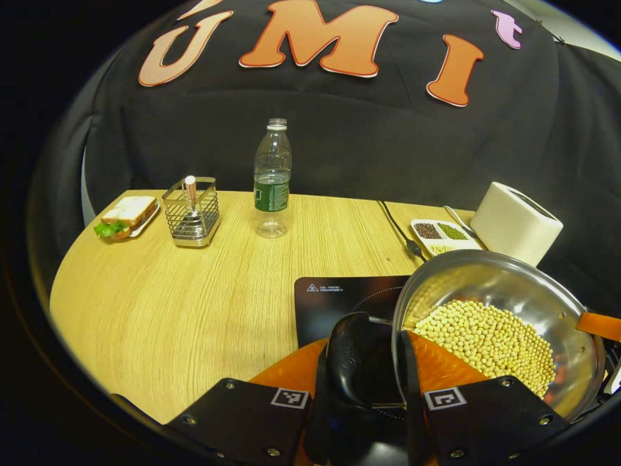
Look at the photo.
> Which is closer: pixel (529,149), pixel (545,322)?
Pixel (545,322) sits closer.
> Is it more than 15 inches from the camera to pixel (386,176)? (Y/N)
Y
> Pixel (493,366) is how far from pixel (529,149)? (in inches)
36.8 inches or so.
> am i right that pixel (218,229) is further from camera than pixel (493,366)
(Y/N)
Y
